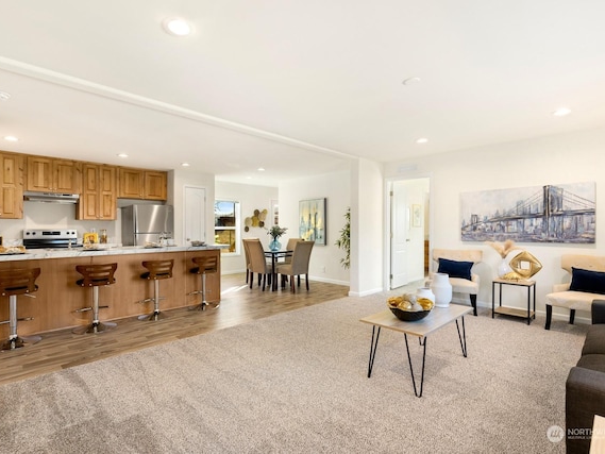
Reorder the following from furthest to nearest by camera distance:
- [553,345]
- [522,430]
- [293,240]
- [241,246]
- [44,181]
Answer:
[241,246]
[293,240]
[44,181]
[553,345]
[522,430]

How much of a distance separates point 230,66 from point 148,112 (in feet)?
4.39

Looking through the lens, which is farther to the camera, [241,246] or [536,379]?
[241,246]

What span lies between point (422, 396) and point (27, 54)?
3637 millimetres

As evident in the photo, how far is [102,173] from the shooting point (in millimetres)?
5899

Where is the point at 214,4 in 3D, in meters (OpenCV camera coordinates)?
(-0.48, -1.21, 1.79)

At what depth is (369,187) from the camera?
5.90 m

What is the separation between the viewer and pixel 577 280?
3.92 metres

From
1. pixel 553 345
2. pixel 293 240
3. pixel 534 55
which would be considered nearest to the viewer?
pixel 534 55

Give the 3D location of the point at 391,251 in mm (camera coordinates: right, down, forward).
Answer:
(1630, 449, 6177)

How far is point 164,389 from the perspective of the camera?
7.93 ft

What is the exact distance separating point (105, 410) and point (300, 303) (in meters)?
3.37

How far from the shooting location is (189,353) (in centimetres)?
311

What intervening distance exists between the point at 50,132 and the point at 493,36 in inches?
184

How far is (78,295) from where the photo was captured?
3.96 m

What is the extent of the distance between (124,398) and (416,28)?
310 centimetres

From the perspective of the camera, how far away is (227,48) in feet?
7.28

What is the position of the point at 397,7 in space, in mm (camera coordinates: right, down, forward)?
(517, -1206, 1850)

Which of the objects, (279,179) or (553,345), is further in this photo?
(279,179)

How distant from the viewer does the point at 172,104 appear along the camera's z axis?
10.5 feet

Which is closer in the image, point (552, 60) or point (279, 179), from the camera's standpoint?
point (552, 60)

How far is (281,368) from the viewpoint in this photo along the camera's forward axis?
2.81m

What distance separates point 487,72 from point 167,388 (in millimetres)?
3431
